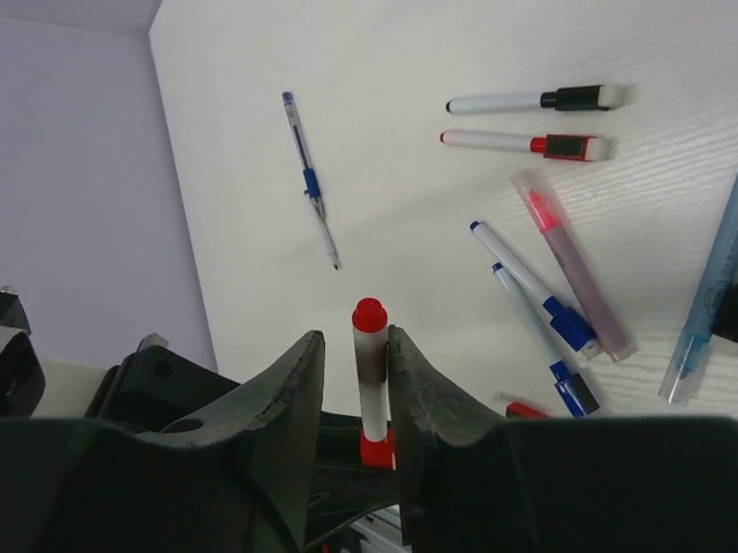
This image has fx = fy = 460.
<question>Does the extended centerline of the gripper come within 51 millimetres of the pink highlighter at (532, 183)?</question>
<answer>No.</answer>
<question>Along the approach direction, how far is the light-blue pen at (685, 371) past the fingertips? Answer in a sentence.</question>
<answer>Measured along the approach axis, the fingertips are short of the light-blue pen at (685, 371) by 24 millimetres.</answer>
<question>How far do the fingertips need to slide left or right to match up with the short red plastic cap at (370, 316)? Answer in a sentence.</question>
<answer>Measured sideways from the fingers, the position of the short red plastic cap at (370, 316) is 5 millimetres right.</answer>
